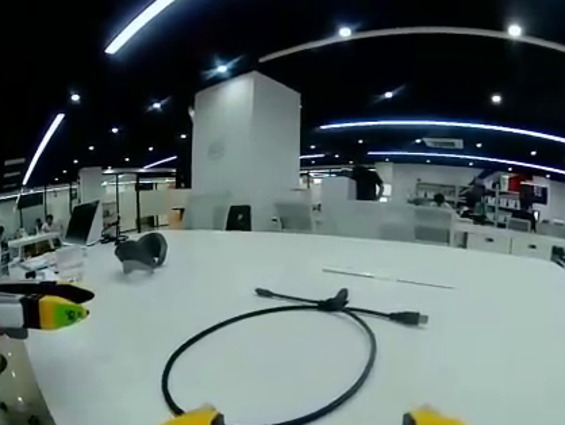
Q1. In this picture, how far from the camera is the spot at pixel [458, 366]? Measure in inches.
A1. Approximately 8.5 in.

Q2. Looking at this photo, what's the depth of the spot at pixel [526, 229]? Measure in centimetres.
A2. Depth: 323.1 cm.

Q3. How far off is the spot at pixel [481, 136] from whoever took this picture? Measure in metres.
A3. The depth is 4.851 m.

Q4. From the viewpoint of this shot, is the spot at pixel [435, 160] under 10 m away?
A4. yes

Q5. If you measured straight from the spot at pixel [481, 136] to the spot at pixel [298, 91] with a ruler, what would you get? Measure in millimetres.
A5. Estimated: 4017 mm.

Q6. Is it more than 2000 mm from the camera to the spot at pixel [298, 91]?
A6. yes

